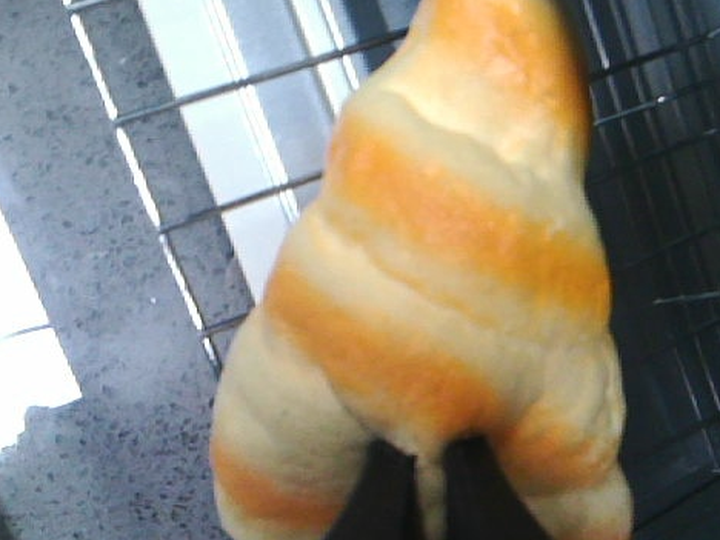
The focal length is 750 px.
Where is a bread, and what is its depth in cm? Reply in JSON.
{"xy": [433, 308], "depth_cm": 10.3}
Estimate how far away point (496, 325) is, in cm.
10.7
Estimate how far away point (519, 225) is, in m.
0.107
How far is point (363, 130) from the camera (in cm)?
10.9
